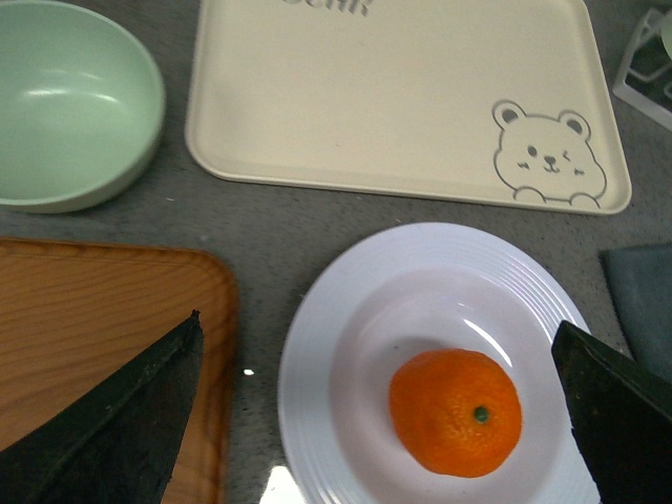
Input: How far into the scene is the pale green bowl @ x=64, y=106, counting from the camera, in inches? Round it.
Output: Close to 11 in.
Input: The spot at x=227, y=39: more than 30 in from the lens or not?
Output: no
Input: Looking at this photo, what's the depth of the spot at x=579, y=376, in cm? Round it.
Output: That's 9 cm.
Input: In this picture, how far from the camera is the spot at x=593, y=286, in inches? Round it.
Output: The camera is 14 in from the spot at x=593, y=286.
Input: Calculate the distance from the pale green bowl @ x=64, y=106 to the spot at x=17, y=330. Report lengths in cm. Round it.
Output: Around 15 cm.
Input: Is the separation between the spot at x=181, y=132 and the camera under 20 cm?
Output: no
